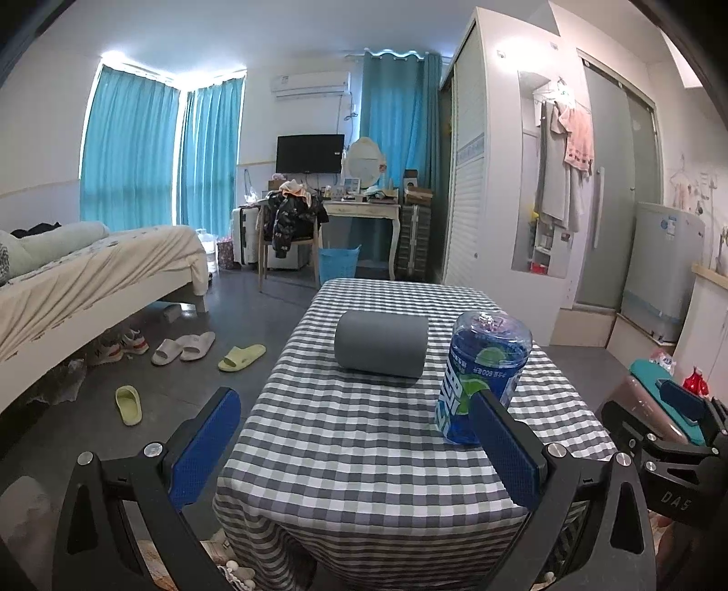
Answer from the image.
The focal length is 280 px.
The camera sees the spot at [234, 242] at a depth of 2.71 meters.
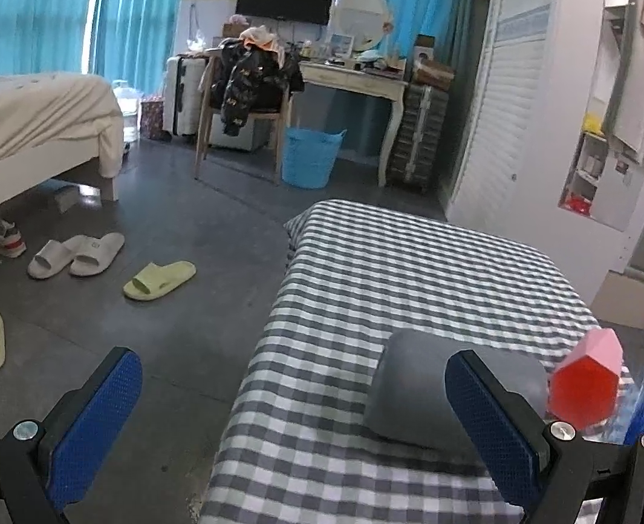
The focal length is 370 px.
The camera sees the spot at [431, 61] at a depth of 2.12 meters.
